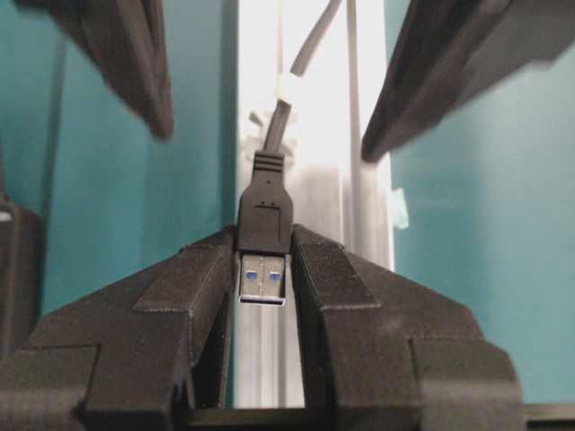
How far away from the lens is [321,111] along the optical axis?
9.35 inches

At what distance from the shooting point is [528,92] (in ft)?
0.82

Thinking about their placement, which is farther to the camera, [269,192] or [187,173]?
[187,173]

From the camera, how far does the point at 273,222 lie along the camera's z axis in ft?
0.50

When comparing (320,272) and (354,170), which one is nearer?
(320,272)

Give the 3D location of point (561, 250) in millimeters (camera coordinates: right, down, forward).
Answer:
(118, 16, 235)

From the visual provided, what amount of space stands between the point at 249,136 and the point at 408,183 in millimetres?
73

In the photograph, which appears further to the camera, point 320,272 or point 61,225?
point 61,225

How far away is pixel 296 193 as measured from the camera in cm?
22.9

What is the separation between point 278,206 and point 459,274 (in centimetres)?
11.4

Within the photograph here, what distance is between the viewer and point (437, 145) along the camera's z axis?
0.25 m

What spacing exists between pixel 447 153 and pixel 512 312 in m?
0.07

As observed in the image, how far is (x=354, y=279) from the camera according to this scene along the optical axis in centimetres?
9.9

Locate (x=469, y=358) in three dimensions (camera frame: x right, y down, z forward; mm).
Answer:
(24, 18, 72)

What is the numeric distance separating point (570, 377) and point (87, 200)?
8.33 inches

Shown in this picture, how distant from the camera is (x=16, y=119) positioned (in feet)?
0.85

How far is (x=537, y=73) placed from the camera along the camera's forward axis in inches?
9.96
